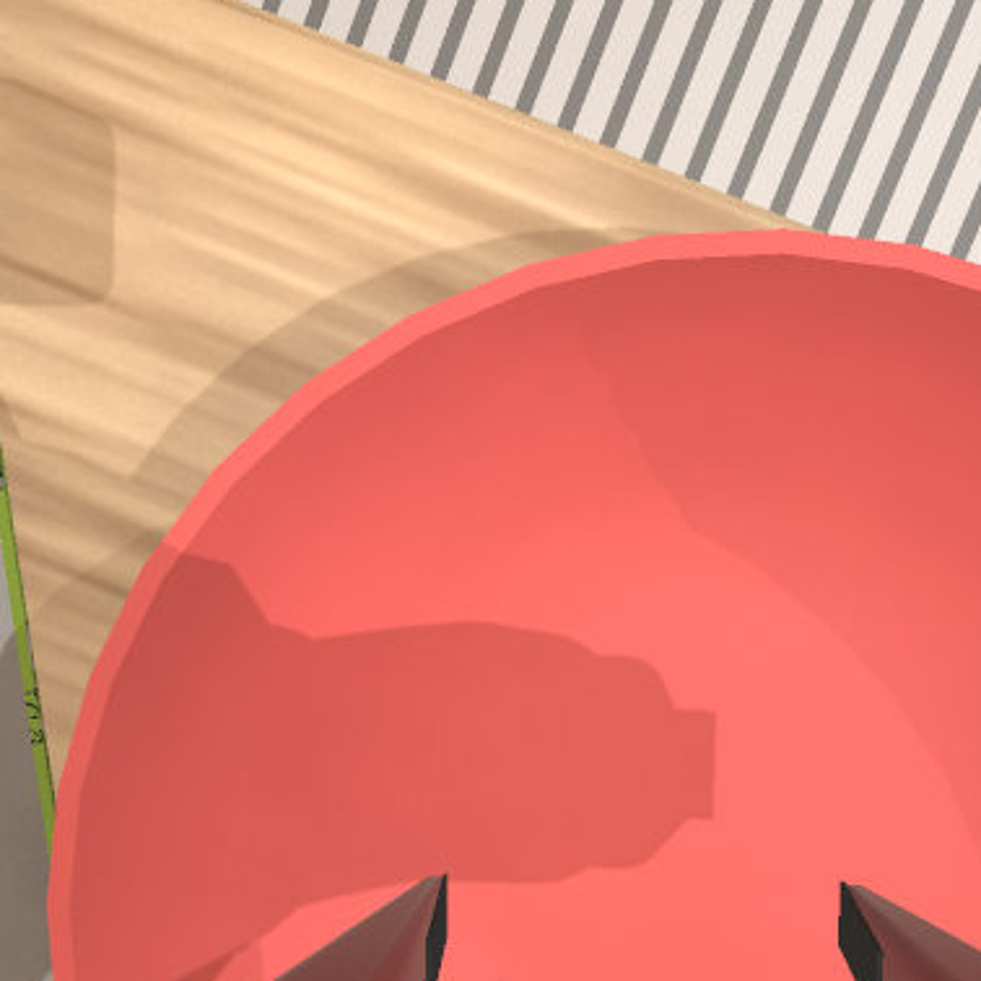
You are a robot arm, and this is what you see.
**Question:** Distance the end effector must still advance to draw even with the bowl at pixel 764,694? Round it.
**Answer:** 4 cm

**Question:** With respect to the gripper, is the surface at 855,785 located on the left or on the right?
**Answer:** right

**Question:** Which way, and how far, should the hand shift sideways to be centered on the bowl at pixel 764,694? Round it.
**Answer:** 2 cm to the right

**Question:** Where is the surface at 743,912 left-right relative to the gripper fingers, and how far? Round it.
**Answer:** 2 cm to the right

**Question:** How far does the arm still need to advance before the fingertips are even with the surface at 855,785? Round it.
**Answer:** 4 cm

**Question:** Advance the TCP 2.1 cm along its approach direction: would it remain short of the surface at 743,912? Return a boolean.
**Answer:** true

